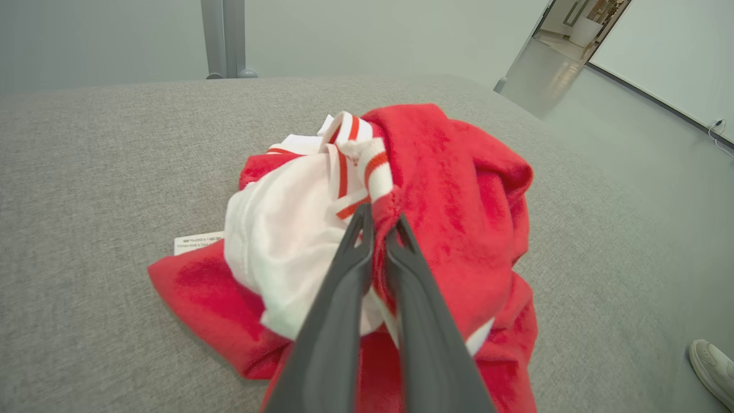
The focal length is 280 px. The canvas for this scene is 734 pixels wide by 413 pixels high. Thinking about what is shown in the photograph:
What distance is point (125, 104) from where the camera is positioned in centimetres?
23.0

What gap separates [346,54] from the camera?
0.69m

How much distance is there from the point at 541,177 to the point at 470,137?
24.6 centimetres

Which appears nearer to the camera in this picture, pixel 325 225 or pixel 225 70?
pixel 325 225

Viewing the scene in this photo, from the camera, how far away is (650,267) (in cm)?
28.5

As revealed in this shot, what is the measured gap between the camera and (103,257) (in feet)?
0.44

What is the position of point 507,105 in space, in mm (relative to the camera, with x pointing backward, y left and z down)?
(-518, -264, -172)

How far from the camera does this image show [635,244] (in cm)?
30.6

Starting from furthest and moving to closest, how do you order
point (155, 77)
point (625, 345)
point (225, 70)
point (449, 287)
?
point (225, 70), point (155, 77), point (625, 345), point (449, 287)

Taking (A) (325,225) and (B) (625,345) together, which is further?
(B) (625,345)

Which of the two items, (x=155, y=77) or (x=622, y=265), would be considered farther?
(x=155, y=77)

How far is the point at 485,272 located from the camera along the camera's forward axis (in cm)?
10.3

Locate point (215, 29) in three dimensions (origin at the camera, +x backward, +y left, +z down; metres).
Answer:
(-0.506, 0.277, -0.311)

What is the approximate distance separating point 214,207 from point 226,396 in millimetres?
104

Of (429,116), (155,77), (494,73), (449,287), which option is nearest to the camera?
(449,287)

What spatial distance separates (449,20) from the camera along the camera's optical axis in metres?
0.79

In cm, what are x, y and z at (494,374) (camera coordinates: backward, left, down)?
(-11.5, -5.4, 7.4)

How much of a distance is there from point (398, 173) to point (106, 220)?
6.33 inches

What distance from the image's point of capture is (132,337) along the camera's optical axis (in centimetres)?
11.7

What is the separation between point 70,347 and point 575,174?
19.97 inches

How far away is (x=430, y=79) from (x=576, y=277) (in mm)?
394

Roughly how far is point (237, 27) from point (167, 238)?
1.738 feet

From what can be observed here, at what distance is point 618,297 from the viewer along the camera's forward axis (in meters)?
0.23
